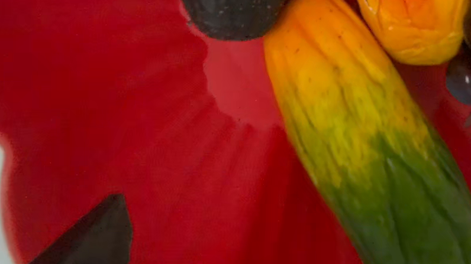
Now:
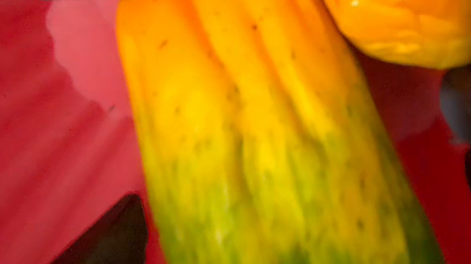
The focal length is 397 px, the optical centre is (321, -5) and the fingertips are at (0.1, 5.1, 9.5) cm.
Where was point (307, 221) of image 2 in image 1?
[381, 117]
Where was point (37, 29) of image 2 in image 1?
[199, 72]
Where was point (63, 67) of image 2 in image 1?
[211, 94]
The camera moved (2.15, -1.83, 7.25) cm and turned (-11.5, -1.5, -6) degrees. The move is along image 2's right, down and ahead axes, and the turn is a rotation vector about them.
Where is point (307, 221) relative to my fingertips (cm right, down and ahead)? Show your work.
Match in image 1: (381, 117)
Lens distortion: small
Without the rotation = (381, 117) rotated by (11.5, 1.5, 6) degrees = (380, 40)
Parallax in y = 40 - 221 = -181 px
Pixels from centre = 40 - (-5) = 45 px
Depth = (focal length * move down - pixels from centre * move ahead) / parallax = (397 * (-1.83) - 45 * 7.25) / (-181) = (-726.51 - 326.25) / (-181) = -1052.76 / (-181) = 5.8 cm
Right of the camera ≈ -0.2 cm
Down from the camera ≈ 3.1 cm
Offset = (right, down, depth) - fingertips = (-0.2, 3.1, 5.8) - (0.1, 5.1, 9.5) = (-0.3, -2.0, -3.7) cm
Between the fingers? no
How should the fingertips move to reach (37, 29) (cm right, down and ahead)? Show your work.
Match in image 1: (199, 72)
Lens distortion: small
Without the rotation = (199, 72) rotated by (11.5, 1.5, 6) degrees = (209, -21)
Parallax in x = 209 - 37 = 172 px
Pixels from centre = 209 - 321 = -112 px
Depth = (focal length * move right - pixels from centre * move ahead) / parallax = (397 * 2.15 - (-112) * 7.25) / 172 = (853.55 - (-812)) / 172 = 1665.55 / 172 = 9.7 cm
Right of the camera = (x - centre x) * depth / focal length = (37 - 321) * 9.7 / 397 = -6.9 cm
Down from the camera = (y - centre y) * depth / focal length = (29 - (-5)) * 9.7 / 397 = 0.8 cm
Offset = (right, down, depth) - fingertips = (-6.9, 0.8, 9.7) - (0.1, 5.1, 9.5) = (-7.0, -4.3, 0.2) cm
Between the fingers? no
